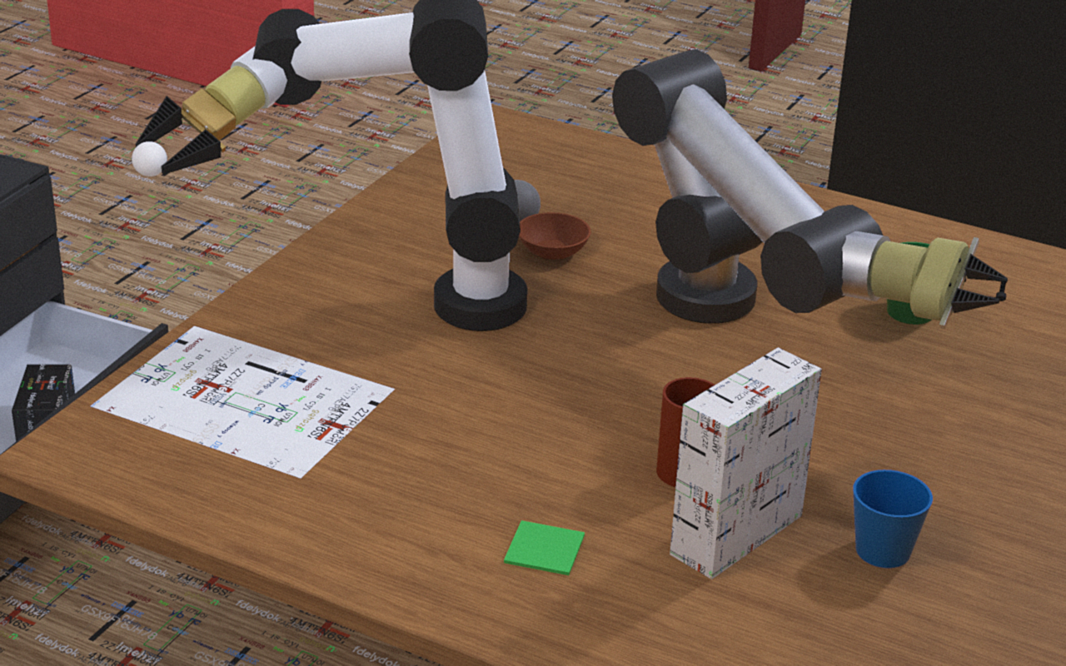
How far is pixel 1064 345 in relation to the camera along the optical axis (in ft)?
7.740

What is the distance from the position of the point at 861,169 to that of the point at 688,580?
1959 mm

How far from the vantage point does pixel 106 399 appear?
86.03 inches

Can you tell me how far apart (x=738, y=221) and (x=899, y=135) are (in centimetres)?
142.4

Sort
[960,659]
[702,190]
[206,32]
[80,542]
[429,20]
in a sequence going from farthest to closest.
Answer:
[206,32] → [80,542] → [702,190] → [429,20] → [960,659]

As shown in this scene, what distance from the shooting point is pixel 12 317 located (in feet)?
9.298

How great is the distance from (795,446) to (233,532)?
61.5cm

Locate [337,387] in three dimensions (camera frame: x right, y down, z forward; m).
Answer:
(-0.239, 0.067, 2.222)

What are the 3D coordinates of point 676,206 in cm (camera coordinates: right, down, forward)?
(18.4, -16.3, 233.0)

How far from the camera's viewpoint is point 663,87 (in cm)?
228.9

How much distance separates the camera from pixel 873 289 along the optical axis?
2.087m

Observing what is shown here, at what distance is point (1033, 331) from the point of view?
238.7 centimetres

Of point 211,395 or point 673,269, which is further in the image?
point 673,269

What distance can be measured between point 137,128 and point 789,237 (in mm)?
2474

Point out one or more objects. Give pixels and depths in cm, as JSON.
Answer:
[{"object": "bowl", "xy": [554, 235], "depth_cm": 255.3}, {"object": "box", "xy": [744, 461], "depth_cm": 188.2}]

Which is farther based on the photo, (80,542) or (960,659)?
(80,542)

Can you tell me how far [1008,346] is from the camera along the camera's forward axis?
2.353 meters

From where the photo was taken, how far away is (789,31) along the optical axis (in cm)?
471.5
